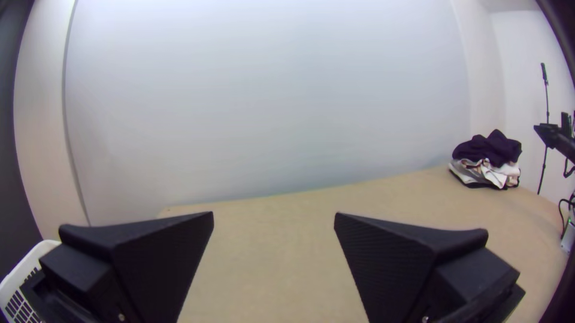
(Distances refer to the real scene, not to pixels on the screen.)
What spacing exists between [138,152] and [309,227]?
0.526 meters

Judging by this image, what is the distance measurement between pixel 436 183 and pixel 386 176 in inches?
7.94

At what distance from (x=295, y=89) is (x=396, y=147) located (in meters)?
0.433

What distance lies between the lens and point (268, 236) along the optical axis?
0.395 meters

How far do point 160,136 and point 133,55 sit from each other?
27.2 cm

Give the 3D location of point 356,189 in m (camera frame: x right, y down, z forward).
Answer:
(0.242, 0.071, 0.566)

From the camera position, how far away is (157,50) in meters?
0.457

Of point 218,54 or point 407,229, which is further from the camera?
point 218,54

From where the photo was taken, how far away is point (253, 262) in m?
0.321

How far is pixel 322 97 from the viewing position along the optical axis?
0.576m

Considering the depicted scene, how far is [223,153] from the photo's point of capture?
572 millimetres

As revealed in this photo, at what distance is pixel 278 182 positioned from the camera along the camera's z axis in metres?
0.617

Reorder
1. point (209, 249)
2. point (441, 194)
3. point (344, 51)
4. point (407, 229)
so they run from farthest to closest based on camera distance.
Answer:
point (344, 51), point (441, 194), point (209, 249), point (407, 229)

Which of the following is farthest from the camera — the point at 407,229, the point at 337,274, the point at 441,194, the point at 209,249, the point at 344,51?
the point at 344,51

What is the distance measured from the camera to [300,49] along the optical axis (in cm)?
52.6

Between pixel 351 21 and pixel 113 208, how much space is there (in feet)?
3.340

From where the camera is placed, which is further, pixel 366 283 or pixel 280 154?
pixel 280 154

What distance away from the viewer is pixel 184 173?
0.566 metres

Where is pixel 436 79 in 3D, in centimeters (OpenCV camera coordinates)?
(69.8, -36.7, 62.0)

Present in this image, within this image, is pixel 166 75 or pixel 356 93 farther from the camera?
pixel 356 93

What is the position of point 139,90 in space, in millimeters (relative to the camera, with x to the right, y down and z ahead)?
(-389, -219, 485)

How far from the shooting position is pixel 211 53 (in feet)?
1.612
